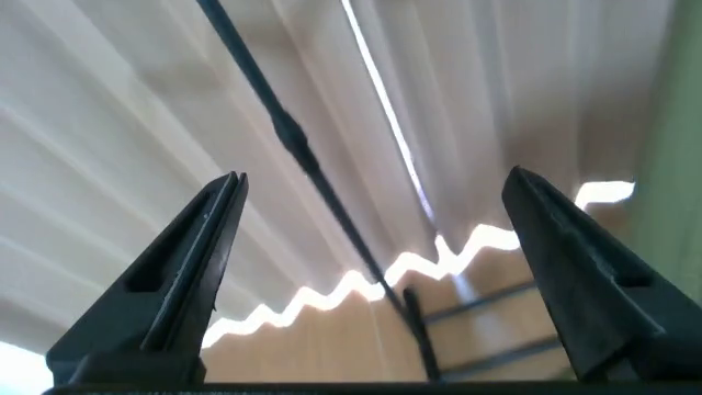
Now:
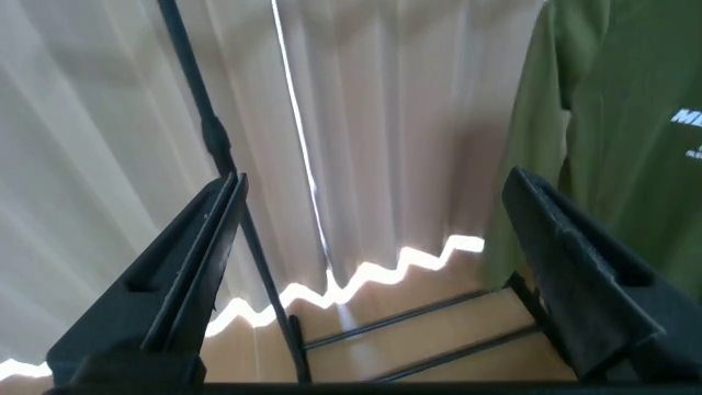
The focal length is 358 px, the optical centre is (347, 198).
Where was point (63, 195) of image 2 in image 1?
[183, 201]
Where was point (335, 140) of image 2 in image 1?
[426, 103]
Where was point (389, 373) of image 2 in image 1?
[522, 346]
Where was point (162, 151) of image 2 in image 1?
[254, 148]
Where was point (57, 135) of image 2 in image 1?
[166, 149]
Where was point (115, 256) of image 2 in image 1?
[236, 247]
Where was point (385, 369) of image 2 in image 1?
[514, 341]
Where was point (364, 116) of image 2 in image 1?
[457, 68]
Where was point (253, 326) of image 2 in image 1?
[369, 300]
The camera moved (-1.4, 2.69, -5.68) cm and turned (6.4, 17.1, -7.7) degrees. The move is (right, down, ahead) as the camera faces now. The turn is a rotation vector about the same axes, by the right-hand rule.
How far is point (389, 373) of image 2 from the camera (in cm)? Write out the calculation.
Match in image 1: (522, 346)
Lens distortion: small
Corrected for the turn = (522, 346) rotated by (-6.4, -17.1, 7.7) degrees = (387, 395)
Parallax in y = 395 - 373 = 22 px
Pixels from centre = 395 - 198 = 197 px
Depth = (focal length * move down - pixels from centre * move ahead) / parallax = (358 * 2.69 - 197 * (-5.68)) / 22 = (963.02 - (-1118.96)) / 22 = 2081.98 / 22 = 94.6 cm
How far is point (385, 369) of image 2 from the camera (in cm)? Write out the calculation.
Match in image 1: (514, 341)
Lens distortion: small
Corrected for the turn = (514, 341) rotated by (-6.4, -17.1, 7.7) degrees = (380, 390)
Parallax in y = 390 - 369 = 21 px
Pixels from centre = 390 - 198 = 192 px
Depth = (focal length * move down - pixels from centre * move ahead) / parallax = (358 * 2.69 - 192 * (-5.68)) / 21 = (963.02 - (-1090.56)) / 21 = 2053.58 / 21 = 97.8 cm
